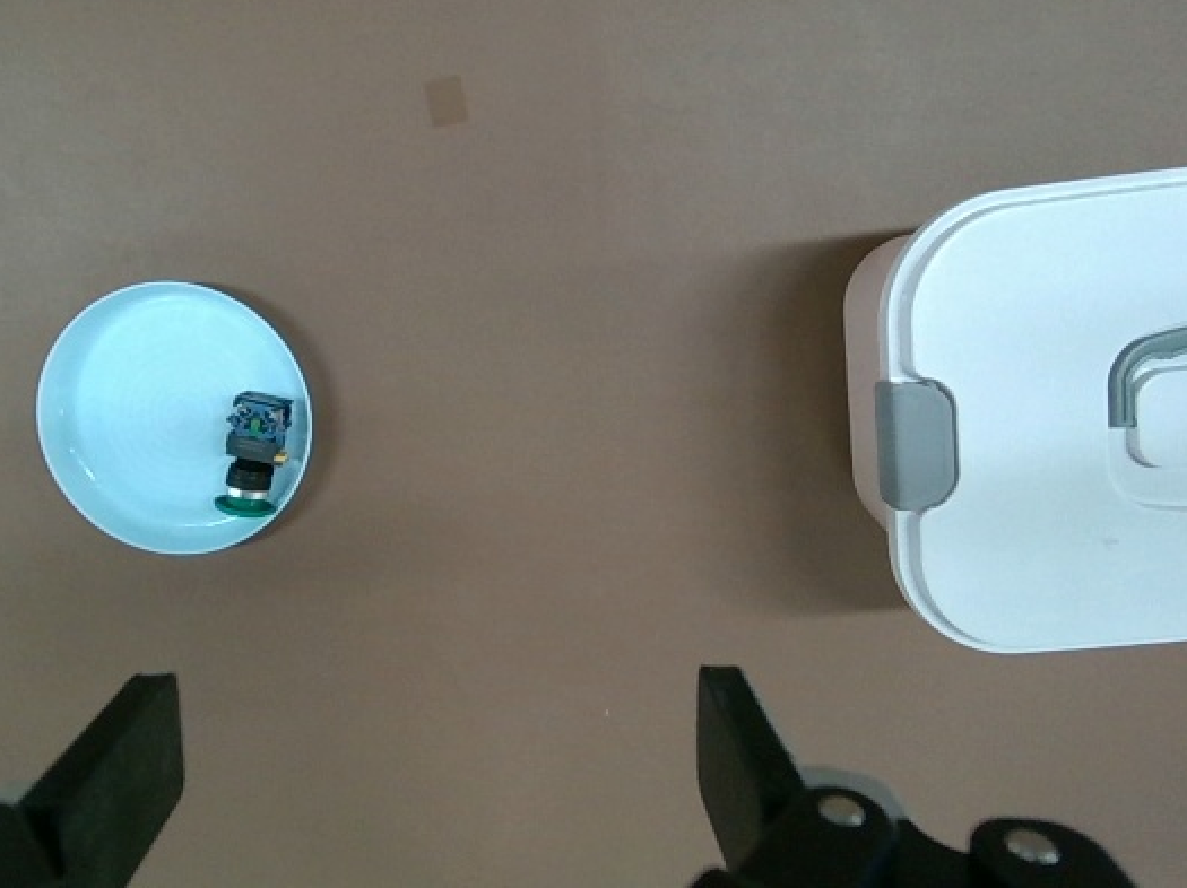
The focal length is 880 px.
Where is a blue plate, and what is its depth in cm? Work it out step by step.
Pixel: (109, 392)
Edges: (75, 318), (275, 517)
Span in pixels = sqrt((275 - 75)**2 + (517 - 318)**2) = 282 px
Physical span ~ 18.7 cm
Distance = focal length * physical span / span in pixels = 880 * 18.7 / 282 = 58.4 cm
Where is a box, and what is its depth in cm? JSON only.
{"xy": [1059, 414], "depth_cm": 42.8}
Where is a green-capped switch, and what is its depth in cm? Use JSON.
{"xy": [252, 453], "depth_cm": 56.7}
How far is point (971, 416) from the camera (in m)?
0.429
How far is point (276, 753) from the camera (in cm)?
62.7
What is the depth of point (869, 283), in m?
0.488
